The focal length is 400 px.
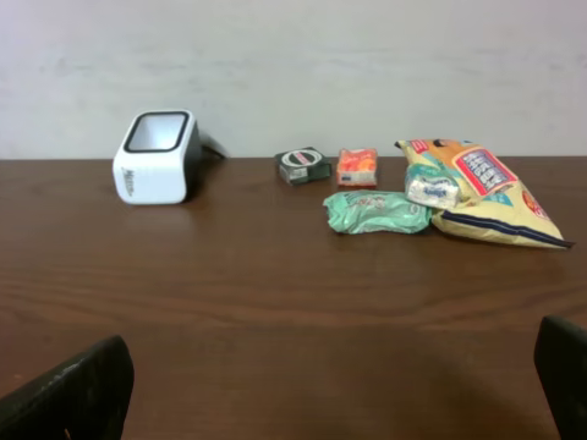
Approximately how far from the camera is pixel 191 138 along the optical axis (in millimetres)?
520

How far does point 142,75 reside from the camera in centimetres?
57.7

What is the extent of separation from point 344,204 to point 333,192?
9.3cm

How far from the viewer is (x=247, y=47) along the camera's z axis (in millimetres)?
535

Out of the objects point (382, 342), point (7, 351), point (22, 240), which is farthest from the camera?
point (22, 240)

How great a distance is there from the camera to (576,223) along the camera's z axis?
1.362 feet

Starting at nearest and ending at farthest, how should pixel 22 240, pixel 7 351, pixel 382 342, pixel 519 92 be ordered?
1. pixel 382 342
2. pixel 7 351
3. pixel 22 240
4. pixel 519 92

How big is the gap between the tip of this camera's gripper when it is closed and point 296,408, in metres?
0.19

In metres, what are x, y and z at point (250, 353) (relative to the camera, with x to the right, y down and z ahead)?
(-0.032, 0.101, 0.303)

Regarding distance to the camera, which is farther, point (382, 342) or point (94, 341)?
point (94, 341)

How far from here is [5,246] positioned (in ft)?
1.50

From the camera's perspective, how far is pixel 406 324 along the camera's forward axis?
0.31m

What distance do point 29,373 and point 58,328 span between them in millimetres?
44

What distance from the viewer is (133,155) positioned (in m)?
0.49

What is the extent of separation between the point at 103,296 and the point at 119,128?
13.53 inches

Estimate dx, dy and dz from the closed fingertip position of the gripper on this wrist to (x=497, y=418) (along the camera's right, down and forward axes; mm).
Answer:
(122, 92, 146)

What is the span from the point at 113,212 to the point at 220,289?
8.68 inches

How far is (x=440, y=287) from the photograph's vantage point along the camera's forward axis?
1.132 feet

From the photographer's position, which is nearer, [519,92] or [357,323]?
[357,323]

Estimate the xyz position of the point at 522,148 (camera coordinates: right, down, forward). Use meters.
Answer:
(0.338, -0.105, 0.557)

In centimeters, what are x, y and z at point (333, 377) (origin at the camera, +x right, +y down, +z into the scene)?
(2.9, 11.1, 27.8)

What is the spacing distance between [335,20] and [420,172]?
0.24 m

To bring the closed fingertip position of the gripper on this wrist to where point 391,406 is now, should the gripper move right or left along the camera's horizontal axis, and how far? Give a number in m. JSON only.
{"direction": "right", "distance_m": 0.058}

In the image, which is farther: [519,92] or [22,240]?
[519,92]

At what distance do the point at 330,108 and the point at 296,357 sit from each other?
1.236 feet

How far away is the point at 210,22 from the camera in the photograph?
52.6 cm

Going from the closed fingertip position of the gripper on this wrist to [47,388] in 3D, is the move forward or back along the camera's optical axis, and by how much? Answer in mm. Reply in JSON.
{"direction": "back", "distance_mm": 22}
